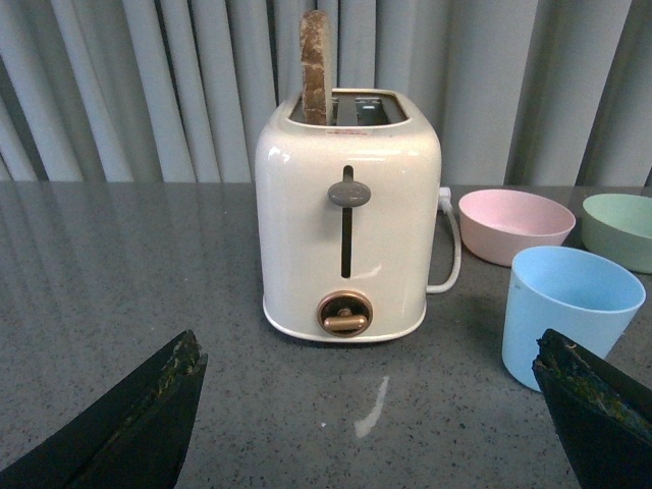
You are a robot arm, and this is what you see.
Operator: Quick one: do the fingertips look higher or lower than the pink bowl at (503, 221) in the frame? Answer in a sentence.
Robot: The fingertips are lower in the frame.
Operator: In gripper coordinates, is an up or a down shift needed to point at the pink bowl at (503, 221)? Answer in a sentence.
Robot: Go down.
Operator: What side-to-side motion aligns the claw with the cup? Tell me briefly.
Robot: Close to 0.169 metres to the right.
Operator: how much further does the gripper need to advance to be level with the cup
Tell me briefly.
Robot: Approx. 0.159 metres.
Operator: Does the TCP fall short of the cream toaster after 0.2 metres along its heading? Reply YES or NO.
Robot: NO
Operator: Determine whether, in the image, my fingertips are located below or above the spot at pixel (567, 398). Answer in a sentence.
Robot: In the image, the fingertips are above the spot at pixel (567, 398).
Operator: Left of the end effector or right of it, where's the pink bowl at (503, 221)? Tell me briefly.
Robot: Right for the pink bowl.
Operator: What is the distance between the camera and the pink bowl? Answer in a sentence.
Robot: I'd say 0.480 metres.
